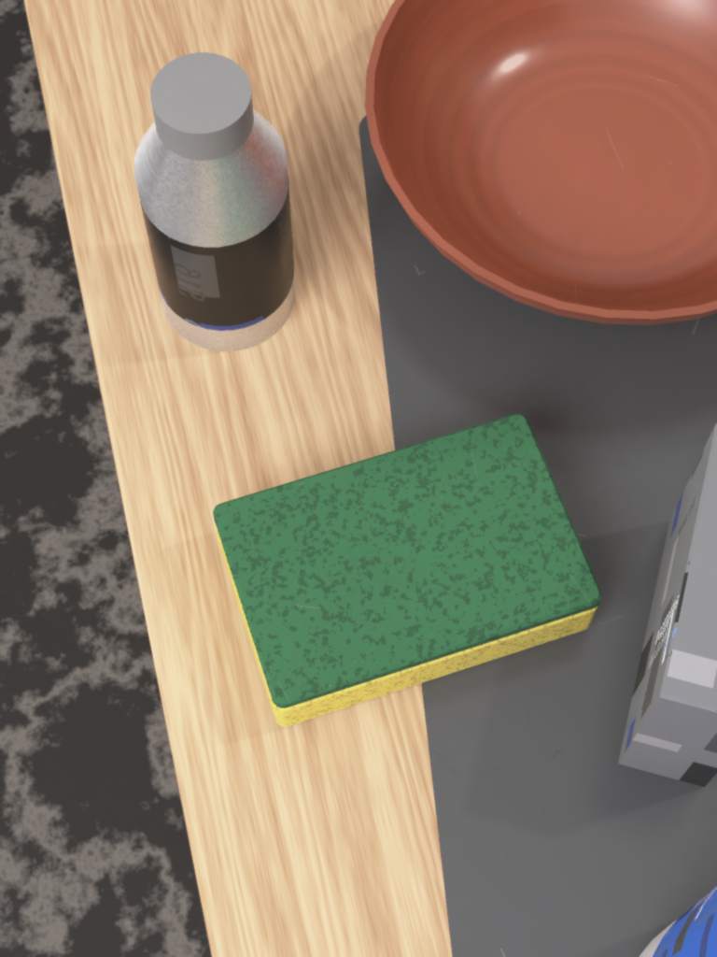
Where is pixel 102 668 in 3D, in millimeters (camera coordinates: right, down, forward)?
(-240, 178, 1454)

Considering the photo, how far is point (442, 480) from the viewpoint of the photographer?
501 mm

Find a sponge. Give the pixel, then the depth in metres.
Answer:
(404,568), 0.489 metres

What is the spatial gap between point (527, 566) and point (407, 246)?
144mm

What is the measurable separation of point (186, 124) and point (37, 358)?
46.08 inches

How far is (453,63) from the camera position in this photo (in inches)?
23.03

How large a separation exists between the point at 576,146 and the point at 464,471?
6.11 inches

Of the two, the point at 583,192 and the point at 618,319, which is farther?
the point at 583,192

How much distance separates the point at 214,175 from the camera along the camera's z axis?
0.470m

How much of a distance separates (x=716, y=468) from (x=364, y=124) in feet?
0.720

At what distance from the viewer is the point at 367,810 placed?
48.5 cm

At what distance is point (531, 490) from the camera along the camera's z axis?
0.500 metres

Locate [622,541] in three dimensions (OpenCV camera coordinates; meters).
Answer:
(0.089, 0.021, 0.522)

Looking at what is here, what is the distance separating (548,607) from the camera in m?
0.483

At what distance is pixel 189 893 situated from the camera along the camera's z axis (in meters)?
1.369

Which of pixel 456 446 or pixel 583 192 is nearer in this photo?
pixel 456 446

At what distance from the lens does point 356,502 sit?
0.498 metres

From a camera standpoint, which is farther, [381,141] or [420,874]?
[381,141]
